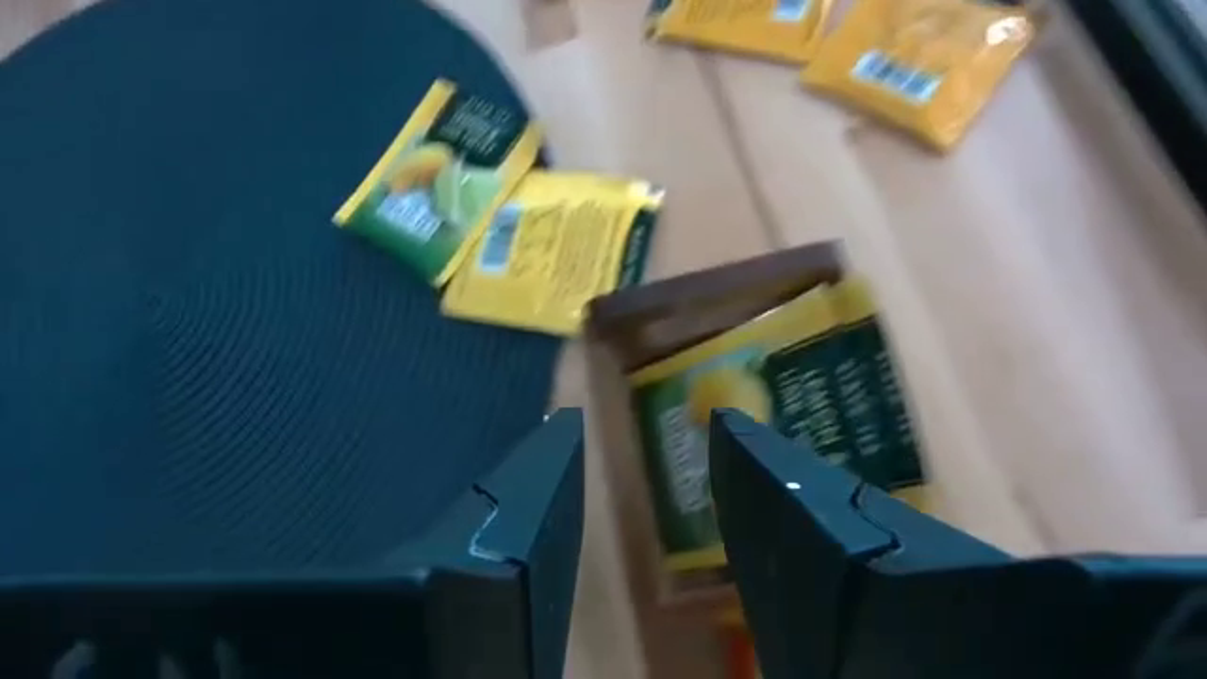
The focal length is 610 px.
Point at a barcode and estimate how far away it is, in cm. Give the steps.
Position in the image: (877, 72)
Edge pixels: (859, 61), (933, 93)
Apparent span = √((933 − 859)² + (93 − 61)²) = 81 px
True span ≈ 3.1 cm
Depth = focal length × true span / apparent span = 610 × 3.1 / 81 = 23.3 cm
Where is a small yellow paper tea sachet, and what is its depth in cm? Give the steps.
Position in the image: (562, 246)
Edge pixels: (483, 238), (643, 265)
Apparent span = √((643 − 483)² + (265 − 238)²) = 162 px
True span ≈ 6.4 cm
Depth = focal length × true span / apparent span = 610 × 6.4 / 162 = 24.1 cm
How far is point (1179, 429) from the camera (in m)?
0.19
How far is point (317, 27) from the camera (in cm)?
29.9
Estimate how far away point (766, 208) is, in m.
0.23
